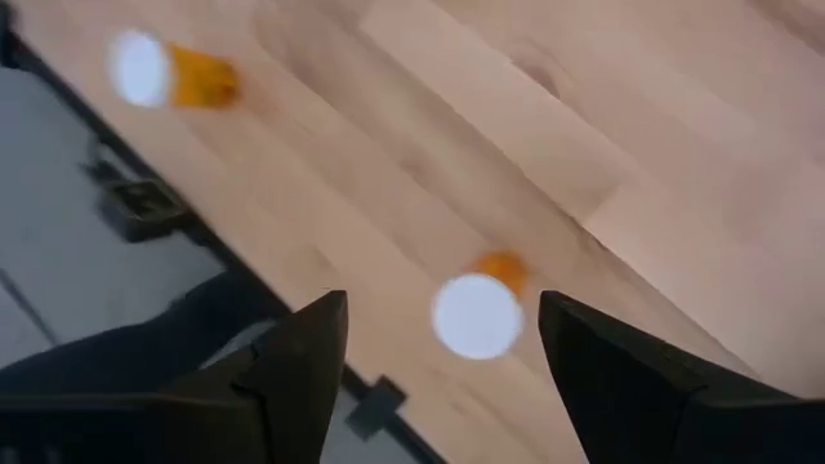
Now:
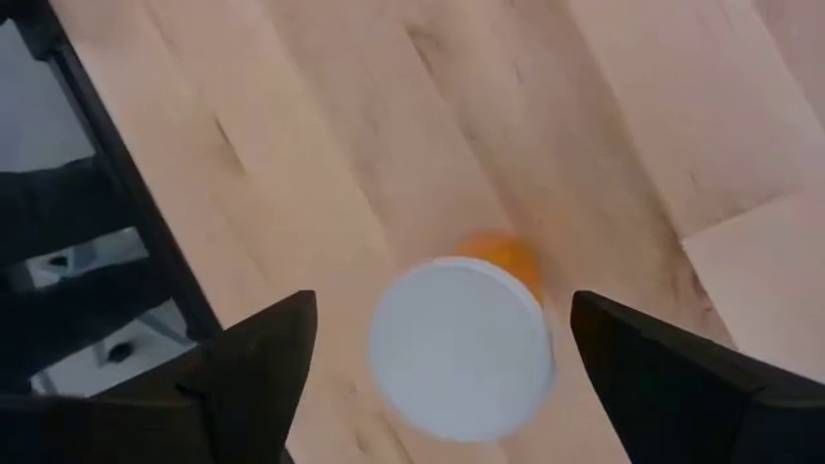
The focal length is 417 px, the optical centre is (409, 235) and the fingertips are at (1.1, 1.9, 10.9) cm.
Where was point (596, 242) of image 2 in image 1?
[540, 240]
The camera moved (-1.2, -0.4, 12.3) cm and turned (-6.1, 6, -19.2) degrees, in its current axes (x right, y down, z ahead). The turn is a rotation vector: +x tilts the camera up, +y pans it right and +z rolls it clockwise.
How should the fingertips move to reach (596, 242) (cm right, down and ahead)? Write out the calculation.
Match in image 1: (540, 240)
Lens distortion: small
Without the rotation = (540, 240) rotated by (6.1, -6, 19.2) degrees = (493, 231)
Shift in x = 493 - 596 = -103 px
Pixels from centre = 493 - 409 = 84 px
Depth = (focal length * move right - pixels from centre * move ahead) / shift = (417 * (-1.2) - 84 * 12.3) / (-103) = (-500.4 - 1033.2) / (-103) = -1533.6 / (-103) = 14.9 cm
Right of the camera = (x - centre x) * depth / focal length = (596 - 409) * 14.9 / 417 = 6.7 cm
Down from the camera = (y - centre y) * depth / focal length = (242 - 235) * 14.9 / 417 = 0.3 cm
From the fingertips = (right, down, depth) - fingertips = (6.7, 0.3, 14.9) - (1.1, 1.9, 10.9) = (5.6, -1.6, 4.0) cm
Between the fingers? no
